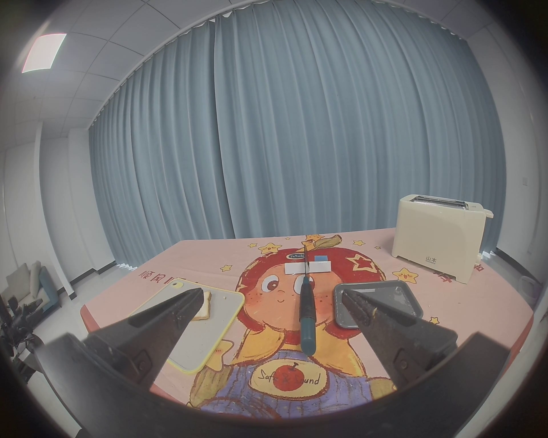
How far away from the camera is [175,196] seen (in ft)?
4.23

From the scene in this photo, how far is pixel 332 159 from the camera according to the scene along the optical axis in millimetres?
928

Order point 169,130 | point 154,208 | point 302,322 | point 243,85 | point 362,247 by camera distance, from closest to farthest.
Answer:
point 302,322, point 362,247, point 243,85, point 169,130, point 154,208

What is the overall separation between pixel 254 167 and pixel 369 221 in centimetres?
94.8

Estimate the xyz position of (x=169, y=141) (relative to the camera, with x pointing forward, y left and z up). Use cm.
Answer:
(111.4, 98.1, 73.0)

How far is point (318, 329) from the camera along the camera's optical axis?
205 mm

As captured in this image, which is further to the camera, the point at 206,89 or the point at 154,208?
the point at 154,208

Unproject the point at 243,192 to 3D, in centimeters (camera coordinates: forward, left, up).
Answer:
(112.9, 23.6, 21.1)

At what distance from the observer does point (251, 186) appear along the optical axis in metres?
1.08

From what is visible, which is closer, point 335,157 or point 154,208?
point 335,157

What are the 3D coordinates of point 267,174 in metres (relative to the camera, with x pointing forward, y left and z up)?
(1.089, 0.056, 0.340)

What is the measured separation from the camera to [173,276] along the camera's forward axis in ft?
1.32

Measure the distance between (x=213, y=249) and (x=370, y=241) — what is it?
0.59 meters

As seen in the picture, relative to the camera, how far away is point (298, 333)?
205 millimetres

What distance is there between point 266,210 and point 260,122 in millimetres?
666

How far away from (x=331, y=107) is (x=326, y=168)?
0.43 meters

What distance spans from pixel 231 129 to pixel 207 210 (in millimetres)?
692

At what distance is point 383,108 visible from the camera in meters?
0.72

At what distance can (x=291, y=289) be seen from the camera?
31.3cm

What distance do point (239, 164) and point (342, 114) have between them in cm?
82.6

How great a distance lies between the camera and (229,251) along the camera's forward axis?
0.55 meters

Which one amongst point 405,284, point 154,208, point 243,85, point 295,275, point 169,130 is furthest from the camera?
point 154,208
